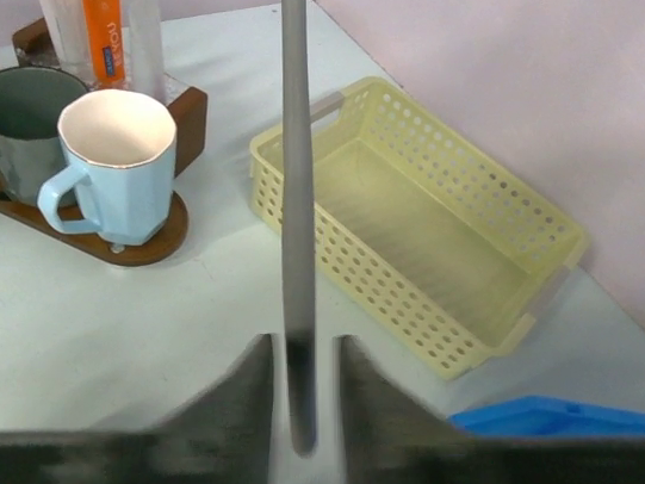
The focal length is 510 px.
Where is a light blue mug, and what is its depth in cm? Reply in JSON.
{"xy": [115, 124], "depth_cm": 40.5}
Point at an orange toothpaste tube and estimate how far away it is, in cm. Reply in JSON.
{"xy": [104, 25], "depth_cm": 46.0}
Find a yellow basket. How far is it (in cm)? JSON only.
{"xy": [448, 247], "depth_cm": 56.6}
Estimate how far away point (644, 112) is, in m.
0.510
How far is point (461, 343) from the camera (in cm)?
43.0
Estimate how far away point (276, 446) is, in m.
0.408
